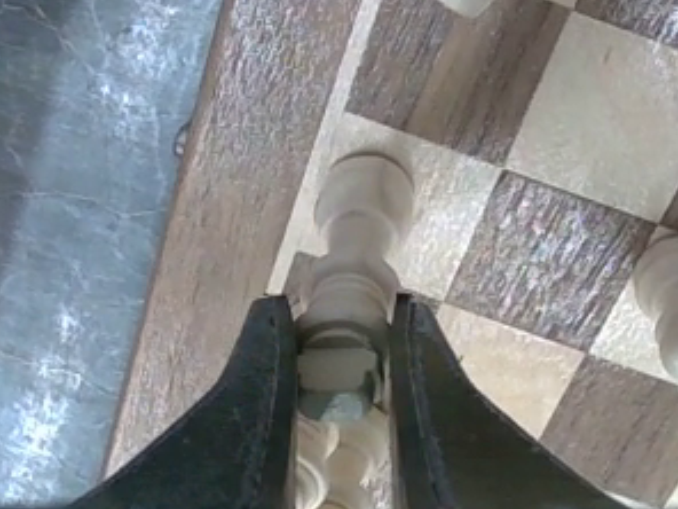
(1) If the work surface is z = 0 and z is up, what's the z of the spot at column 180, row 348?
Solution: 25 mm.
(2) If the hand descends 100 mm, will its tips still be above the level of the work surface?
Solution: Nope.
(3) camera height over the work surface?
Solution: 185 mm.
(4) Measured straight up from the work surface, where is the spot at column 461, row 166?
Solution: 25 mm.
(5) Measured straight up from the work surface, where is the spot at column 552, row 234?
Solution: 25 mm.
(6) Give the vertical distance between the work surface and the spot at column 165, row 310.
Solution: 24 mm.
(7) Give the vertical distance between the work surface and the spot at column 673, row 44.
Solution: 25 mm.
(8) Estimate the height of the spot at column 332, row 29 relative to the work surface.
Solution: 25 mm.
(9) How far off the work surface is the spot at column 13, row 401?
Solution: 0 mm.
